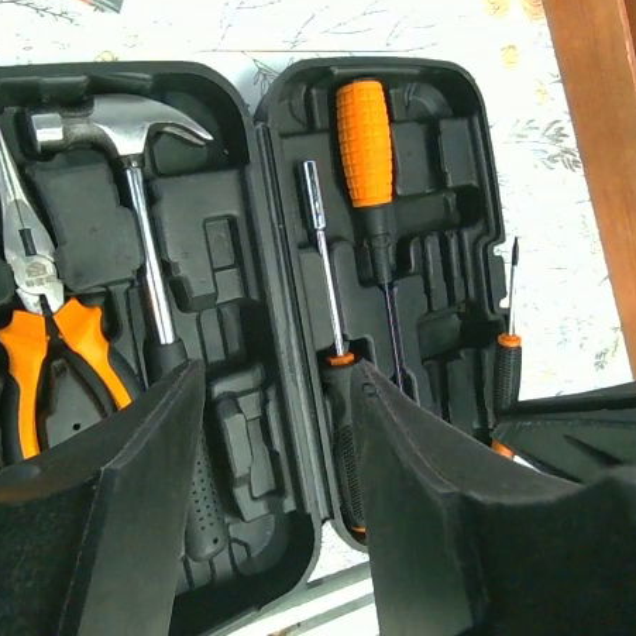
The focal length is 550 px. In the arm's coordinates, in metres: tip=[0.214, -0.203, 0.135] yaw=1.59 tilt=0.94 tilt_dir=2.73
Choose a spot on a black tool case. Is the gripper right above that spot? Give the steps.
Black tool case: at (243, 268)
Where the gripper would land: (161, 336)
Error right in the picture ≈ 0.037 m
Error up in the picture ≈ 0.029 m
Picture right, in the arm's axes = (cos(yaw), sin(yaw)) = (cos(1.59), sin(1.59)) = (-0.019, 1.000)
Picture up, in the arm's axes = (-sin(yaw), cos(yaw)) = (-1.000, -0.019)
Move = error right * picture right + error up * picture up = 0.037 * (-0.019, 1.000) + 0.029 * (-1.000, -0.019) = (-0.030, 0.036) m
Goal = tip + move = (0.214, -0.203) + (-0.030, 0.036) = (0.184, -0.167) m
Distance to move = sqrt((-0.030)^2 + 0.036^2) = 0.047 m
Lined up (within 0.02 m)? 0.047 >= 0.02, so no
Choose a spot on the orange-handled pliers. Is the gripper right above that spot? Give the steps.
Orange-handled pliers: at (51, 318)
Where the gripper would land: (161, 336)
Error right in the picture ≈ -0.045 m
Error up in the picture ≈ 0.009 m
Picture right, in the arm's axes = (cos(yaw), sin(yaw)) = (cos(1.59), sin(1.59)) = (-0.019, 1.000)
Picture up, in the arm's axes = (-sin(yaw), cos(yaw)) = (-1.000, -0.019)
Move = error right * picture right + error up * picture up = -0.045 * (-0.019, 1.000) + 0.009 * (-1.000, -0.019) = (-0.008, -0.045) m
Goal = tip + move = (0.214, -0.203) + (-0.008, -0.045) = (0.206, -0.248) m
Distance to move = sqrt((-0.008)^2 + (-0.045)^2) = 0.046 m
Lined up (within 0.02 m)? 0.046 >= 0.02, so no
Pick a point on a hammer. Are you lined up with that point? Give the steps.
Hammer: at (117, 124)
Where the gripper would land: (161, 336)
Error right in the picture ≈ -0.019 m
Error up in the picture ≈ 0.086 m
Picture right, in the arm's axes = (cos(yaw), sin(yaw)) = (cos(1.59), sin(1.59)) = (-0.019, 1.000)
Picture up, in the arm's axes = (-sin(yaw), cos(yaw)) = (-1.000, -0.019)
Move = error right * picture right + error up * picture up = -0.019 * (-0.019, 1.000) + 0.086 * (-1.000, -0.019) = (-0.086, -0.021) m
Goal = tip + move = (0.214, -0.203) + (-0.086, -0.021) = (0.128, -0.224) m
Distance to move = sqrt((-0.086)^2 + (-0.021)^2) = 0.089 m
Lined up (within 0.02 m)? 0.089 >= 0.02, so no
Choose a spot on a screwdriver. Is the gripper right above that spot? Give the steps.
Screwdriver: at (364, 131)
Where the gripper would land: (161, 336)
Error right in the picture ≈ 0.100 m
Error up in the picture ≈ 0.098 m
Picture right, in the arm's axes = (cos(yaw), sin(yaw)) = (cos(1.59), sin(1.59)) = (-0.019, 1.000)
Picture up, in the arm's axes = (-sin(yaw), cos(yaw)) = (-1.000, -0.019)
Move = error right * picture right + error up * picture up = 0.100 * (-0.019, 1.000) + 0.098 * (-1.000, -0.019) = (-0.100, 0.098) m
Goal = tip + move = (0.214, -0.203) + (-0.100, 0.098) = (0.114, -0.105) m
Distance to move = sqrt((-0.100)^2 + 0.098^2) = 0.140 m
Lined up (within 0.02 m)? 0.140 >= 0.02, so no
